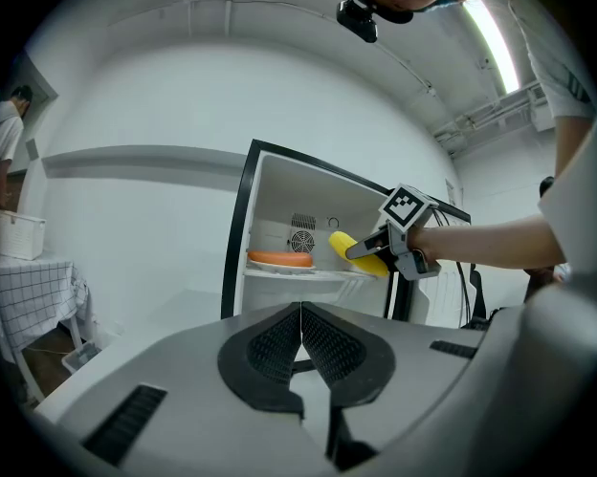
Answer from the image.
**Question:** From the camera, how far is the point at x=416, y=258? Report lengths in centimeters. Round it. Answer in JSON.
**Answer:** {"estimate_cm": 21}

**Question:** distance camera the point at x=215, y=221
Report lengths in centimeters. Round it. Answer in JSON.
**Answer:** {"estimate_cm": 72}

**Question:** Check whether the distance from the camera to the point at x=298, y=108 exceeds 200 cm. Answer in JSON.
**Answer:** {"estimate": false}

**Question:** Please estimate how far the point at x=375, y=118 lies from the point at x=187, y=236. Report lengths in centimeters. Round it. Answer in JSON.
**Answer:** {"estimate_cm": 175}

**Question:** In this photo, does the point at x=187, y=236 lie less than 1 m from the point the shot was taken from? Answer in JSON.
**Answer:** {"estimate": true}

